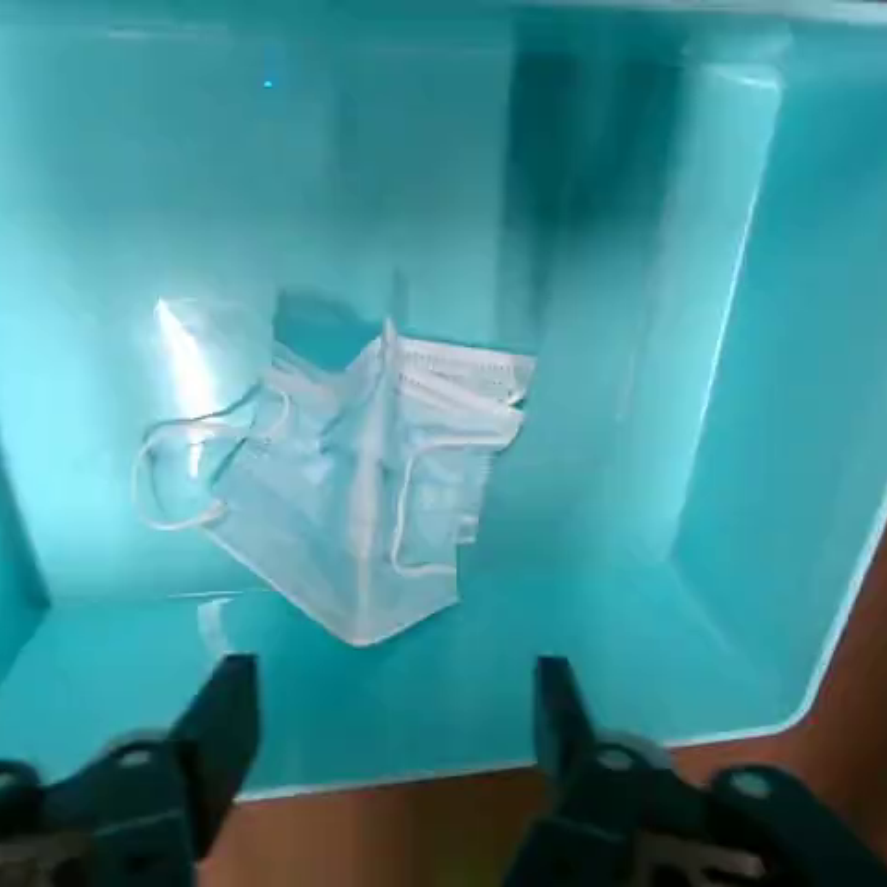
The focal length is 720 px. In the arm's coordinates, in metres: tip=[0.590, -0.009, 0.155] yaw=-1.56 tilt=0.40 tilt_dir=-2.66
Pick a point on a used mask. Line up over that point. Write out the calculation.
Used mask: pixel (370, 470)
Spot straight below the gripper: (357, 448)
Offset right in the picture ≈ 0.003 m
Offset up in the picture ≈ -0.006 m
Picture right, in the arm's axes = (cos(yaw), sin(yaw)) = (cos(-1.56), sin(-1.56)) = (0.011, -1.000)
Picture up, in the arm's axes = (-sin(yaw), cos(yaw)) = (1.000, 0.011)
Move = offset right × picture right + offset up × picture up = 0.003 × (0.011, -1.000) + (-0.006) × (1.000, 0.011) = (-0.006, -0.003) m
Target = tip + move = (0.590, -0.009) + (-0.006, -0.003) = (0.584, -0.012) m
Length of the move = √((-0.006)² + (-0.003)²) = 0.007 m
Lined up before the move (within 0.02 m)? 0.007 < 0.02, so yes
